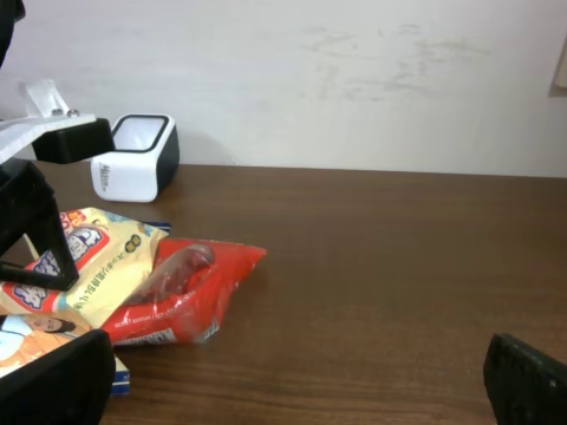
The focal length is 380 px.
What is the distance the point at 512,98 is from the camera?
0.540 meters

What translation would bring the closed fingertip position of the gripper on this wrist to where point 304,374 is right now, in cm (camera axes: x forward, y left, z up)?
(19.2, -1.2, -8.8)

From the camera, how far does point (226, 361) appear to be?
0.299 metres

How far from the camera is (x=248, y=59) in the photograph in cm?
55.7

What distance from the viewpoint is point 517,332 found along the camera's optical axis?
1.044 feet

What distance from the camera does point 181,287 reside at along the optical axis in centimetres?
29.0

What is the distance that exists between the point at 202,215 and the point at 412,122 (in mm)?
341

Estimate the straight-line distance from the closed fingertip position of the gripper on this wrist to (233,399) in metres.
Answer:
0.204

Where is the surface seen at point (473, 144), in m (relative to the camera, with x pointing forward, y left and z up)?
(0.580, -0.294, 0.105)

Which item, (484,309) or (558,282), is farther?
(558,282)

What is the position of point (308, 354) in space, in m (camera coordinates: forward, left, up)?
(0.303, -0.020, -0.113)

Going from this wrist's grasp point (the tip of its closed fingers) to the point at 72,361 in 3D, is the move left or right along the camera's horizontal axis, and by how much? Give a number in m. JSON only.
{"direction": "left", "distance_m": 0.047}

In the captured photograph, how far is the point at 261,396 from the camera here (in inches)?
10.72

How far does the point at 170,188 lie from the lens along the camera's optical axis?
22.43 inches

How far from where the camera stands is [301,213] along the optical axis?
0.503 meters

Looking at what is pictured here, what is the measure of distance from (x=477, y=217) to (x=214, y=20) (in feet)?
1.471

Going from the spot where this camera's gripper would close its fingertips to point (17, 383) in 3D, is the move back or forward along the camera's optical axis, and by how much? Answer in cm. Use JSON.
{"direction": "back", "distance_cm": 2.7}

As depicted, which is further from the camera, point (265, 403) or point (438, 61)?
point (438, 61)

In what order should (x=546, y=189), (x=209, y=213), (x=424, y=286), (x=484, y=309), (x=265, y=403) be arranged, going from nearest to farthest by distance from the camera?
(x=265, y=403) < (x=484, y=309) < (x=424, y=286) < (x=209, y=213) < (x=546, y=189)

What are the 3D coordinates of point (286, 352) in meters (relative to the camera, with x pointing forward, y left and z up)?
(0.305, -0.003, -0.111)

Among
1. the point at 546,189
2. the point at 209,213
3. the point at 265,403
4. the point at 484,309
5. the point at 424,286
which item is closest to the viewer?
the point at 265,403

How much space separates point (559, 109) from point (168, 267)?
1.898ft

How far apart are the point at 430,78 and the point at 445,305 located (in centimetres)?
34.2

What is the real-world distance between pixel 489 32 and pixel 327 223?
0.341m

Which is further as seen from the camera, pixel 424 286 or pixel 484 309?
pixel 424 286

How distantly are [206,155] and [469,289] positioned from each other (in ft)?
1.464

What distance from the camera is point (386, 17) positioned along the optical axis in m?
0.508
